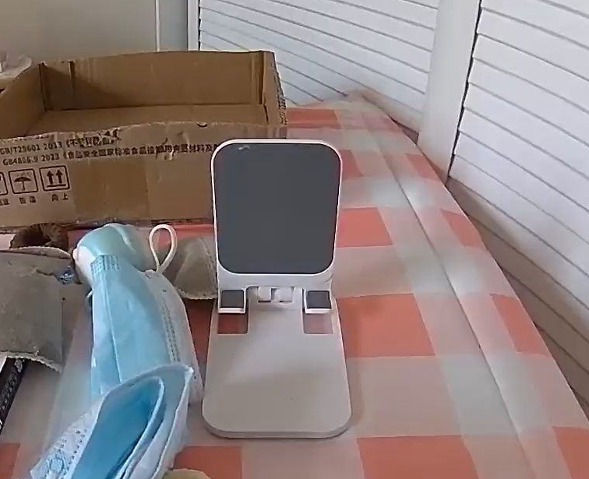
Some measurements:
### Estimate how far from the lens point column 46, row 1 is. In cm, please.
101.2 centimetres

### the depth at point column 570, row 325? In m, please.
0.472 metres

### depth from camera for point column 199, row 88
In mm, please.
620 millimetres

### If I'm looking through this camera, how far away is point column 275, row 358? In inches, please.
12.2 inches

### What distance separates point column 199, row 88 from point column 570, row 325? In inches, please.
17.4 inches

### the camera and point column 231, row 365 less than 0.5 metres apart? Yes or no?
yes

